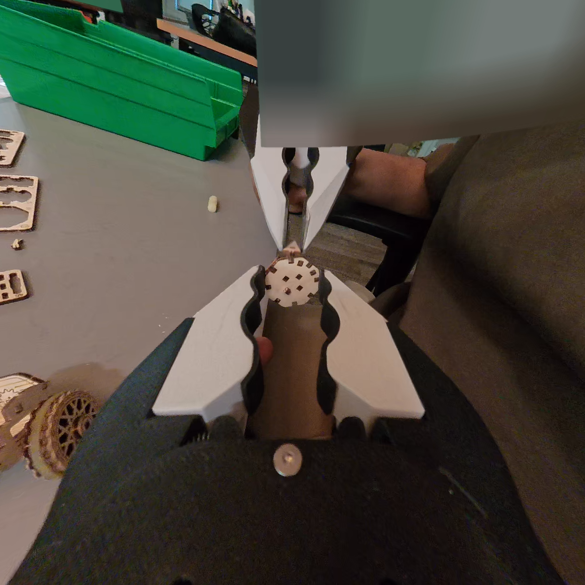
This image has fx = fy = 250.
1. Who's farther from the camera here, the point at 15,520 or the green bin near 120,91?
The green bin near 120,91, by depth.
2. Who's farther from the camera here, the pale notched disc near 291,281 or the point at 401,171?
The point at 401,171, by depth.
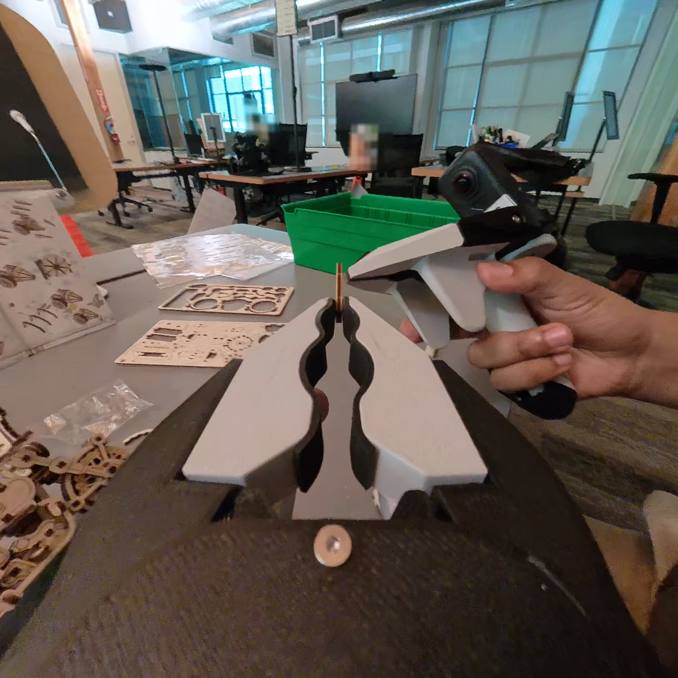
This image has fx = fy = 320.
3. Who's farther from the camera here, the point at 113,496 or the point at 49,508?
The point at 49,508, by depth.
4. Who's farther from the camera here, the green bin near 353,229 or the table near 83,368?
The green bin, by depth.
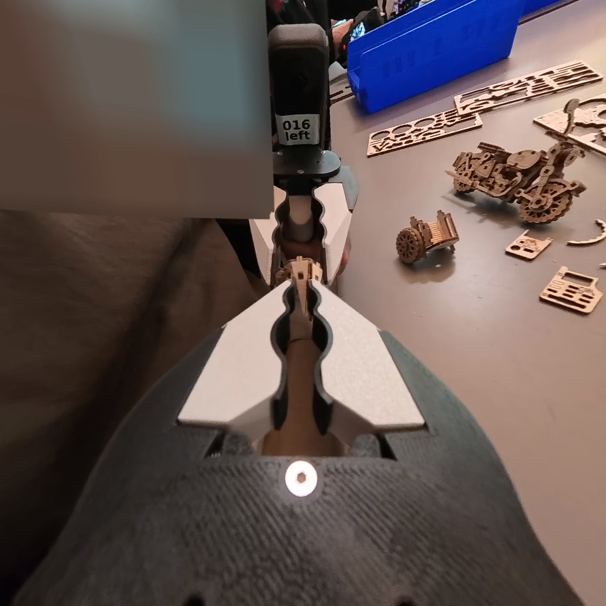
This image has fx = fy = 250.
5. Who's farther from the camera here, the blue bin near 432,49 or the assembled wooden motorcycle near 521,183?
The blue bin, by depth.
6. Who's farther from the camera here, the point at 578,267 or the point at 507,438?
The point at 578,267, by depth.
